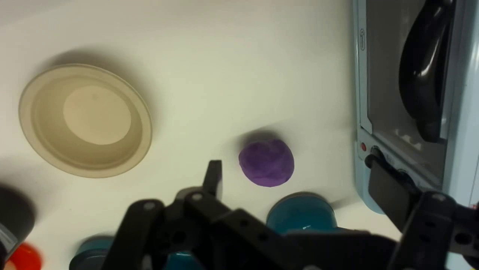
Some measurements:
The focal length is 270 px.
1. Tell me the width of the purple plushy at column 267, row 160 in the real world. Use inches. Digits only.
3.0
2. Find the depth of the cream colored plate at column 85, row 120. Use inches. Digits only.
15.0
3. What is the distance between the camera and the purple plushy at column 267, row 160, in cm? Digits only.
38.1
